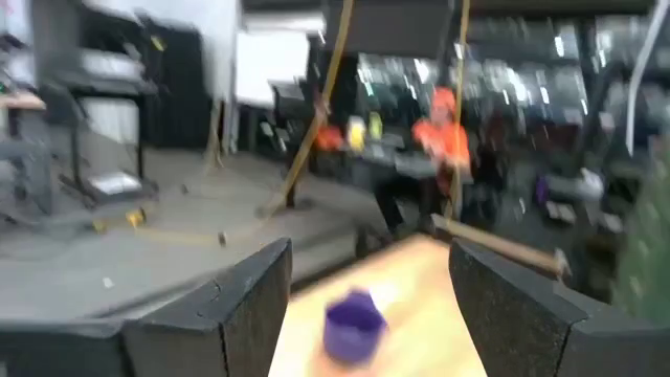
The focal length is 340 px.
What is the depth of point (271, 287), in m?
0.084
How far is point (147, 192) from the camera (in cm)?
315.9
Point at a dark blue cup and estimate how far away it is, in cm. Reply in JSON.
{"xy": [351, 320], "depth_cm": 44.0}
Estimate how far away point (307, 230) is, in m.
3.010
